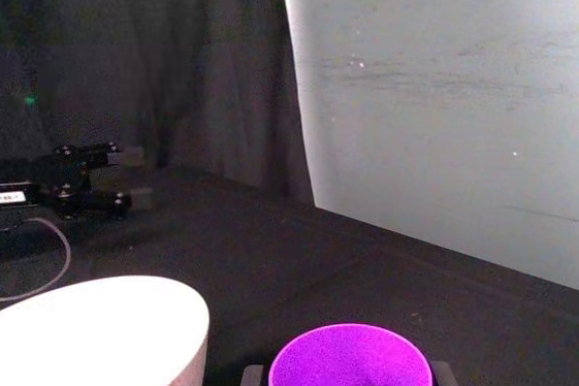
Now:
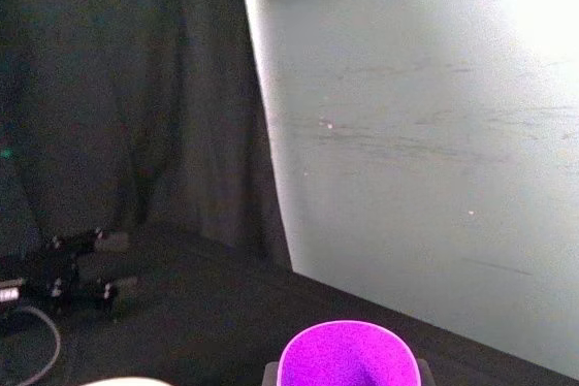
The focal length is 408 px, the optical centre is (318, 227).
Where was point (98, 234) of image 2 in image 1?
[112, 147]
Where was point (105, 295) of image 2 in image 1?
[117, 202]
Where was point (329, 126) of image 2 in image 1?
[361, 64]
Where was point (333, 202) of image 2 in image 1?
[362, 149]
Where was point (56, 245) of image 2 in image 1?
[66, 152]
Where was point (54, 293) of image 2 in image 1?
[61, 195]
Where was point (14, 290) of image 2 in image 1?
[21, 193]
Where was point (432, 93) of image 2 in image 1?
[479, 18]
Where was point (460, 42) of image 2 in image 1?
out of view
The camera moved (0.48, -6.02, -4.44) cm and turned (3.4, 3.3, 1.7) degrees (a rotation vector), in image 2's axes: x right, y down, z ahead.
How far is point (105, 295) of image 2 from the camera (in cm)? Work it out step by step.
Same point in image 1: (117, 202)
Lens distortion: small
With the camera's turn undone = (117, 202) rotated by (-3.4, -3.3, -1.7) degrees = (87, 232)
Disparity in y = 232 − 295 = -63 px
Pixels from centre = 232 − 227 = 5 px
Depth = (focal length × move down − pixels from centre × move ahead) ÷ disparity = (408 × (-6.02) − 5 × (-4.44)) ÷ (-63) = (-2456.16 − (-22.2)) ÷ (-63) = -2433.96 ÷ (-63) = 38.6 cm
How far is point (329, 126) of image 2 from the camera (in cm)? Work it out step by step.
Same point in image 1: (361, 64)
Lens distortion: small
With the camera's turn undone = (361, 64) rotated by (-3.4, -3.3, -1.7) degrees = (332, 91)
Disparity in y = 91 − 126 = -35 px
Pixels from centre = 91 − 227 = -136 px
Depth = (focal length × move down − pixels from centre × move ahead) ÷ disparity = (408 × (-6.02) − (-136) × (-4.44)) ÷ (-35) = (-2456.16 − 603.84) ÷ (-35) = -3060 ÷ (-35) = 87.4 cm
